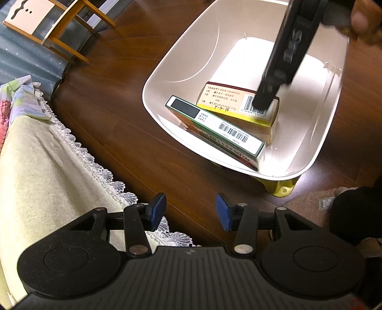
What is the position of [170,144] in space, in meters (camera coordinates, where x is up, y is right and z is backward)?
(0.034, -0.069, -0.545)

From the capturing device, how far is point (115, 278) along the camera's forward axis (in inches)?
1.72

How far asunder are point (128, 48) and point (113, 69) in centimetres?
14.2

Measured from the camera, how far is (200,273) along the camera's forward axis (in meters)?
0.048

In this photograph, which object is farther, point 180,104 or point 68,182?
point 68,182

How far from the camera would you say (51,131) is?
515mm

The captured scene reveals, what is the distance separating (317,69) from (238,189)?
328mm

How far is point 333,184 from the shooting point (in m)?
0.319

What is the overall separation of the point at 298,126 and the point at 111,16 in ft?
5.815

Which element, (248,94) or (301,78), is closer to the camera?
(248,94)

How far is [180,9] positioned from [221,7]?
2.396ft

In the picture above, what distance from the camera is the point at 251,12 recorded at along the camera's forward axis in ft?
0.804

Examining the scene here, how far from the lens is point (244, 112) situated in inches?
7.94

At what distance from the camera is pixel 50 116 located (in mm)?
636

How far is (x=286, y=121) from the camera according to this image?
0.250 m

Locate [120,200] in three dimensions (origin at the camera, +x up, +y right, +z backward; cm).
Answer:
(-9.7, -15.4, -35.5)

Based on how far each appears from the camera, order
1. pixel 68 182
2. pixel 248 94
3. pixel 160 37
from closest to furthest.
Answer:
1. pixel 248 94
2. pixel 68 182
3. pixel 160 37
